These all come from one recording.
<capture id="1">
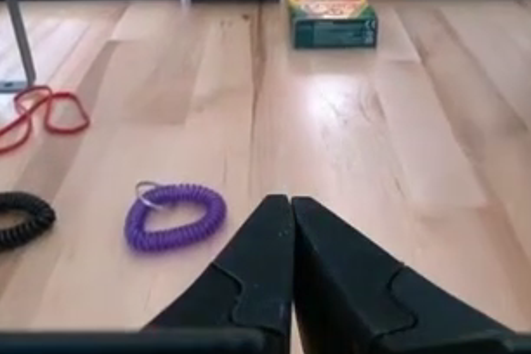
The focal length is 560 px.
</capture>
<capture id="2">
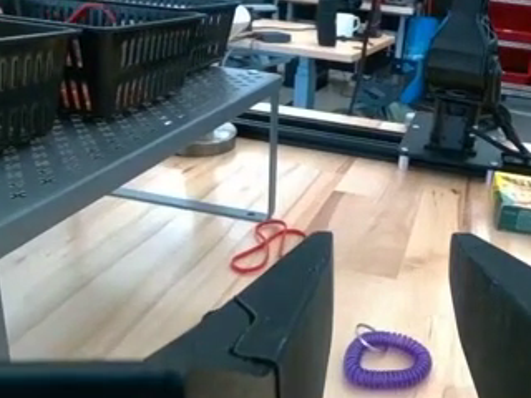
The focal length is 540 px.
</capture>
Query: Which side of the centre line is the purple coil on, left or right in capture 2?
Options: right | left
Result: right
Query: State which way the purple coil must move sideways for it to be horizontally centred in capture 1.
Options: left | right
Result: right
